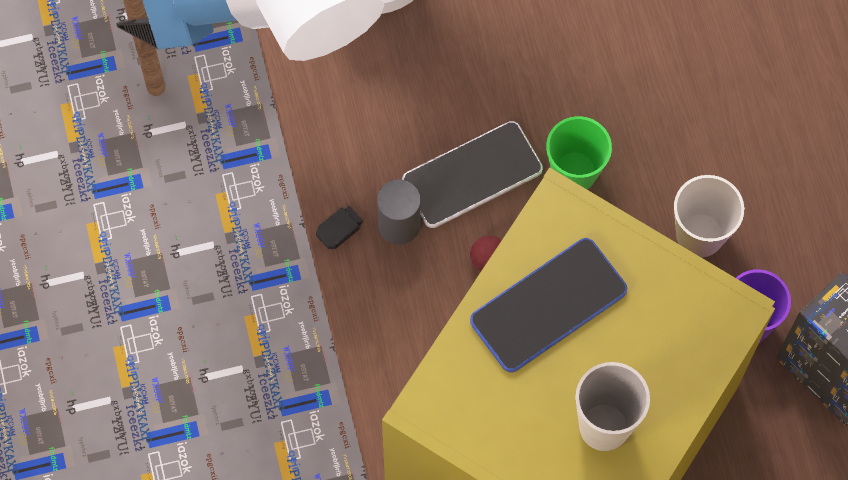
Between the cup at x=610, y=404 and the phone at x=474, y=173, the one more in the foreground is the cup.
In the depth comparison of point x=208, y=246 and point x=766, y=225, the closer one is point x=766, y=225.
Relative to the camera, point x=341, y=431 sits at a depth of 3.52 metres.
Point x=295, y=243 lies at roughly 3.61 metres from the camera.
Looking through the camera, point x=753, y=386 is about 2.58 metres away.
Measured from the camera, point x=513, y=123 is 2.66 metres away.
From where the picture was taken, point x=531, y=417 is about 2.27 metres away.
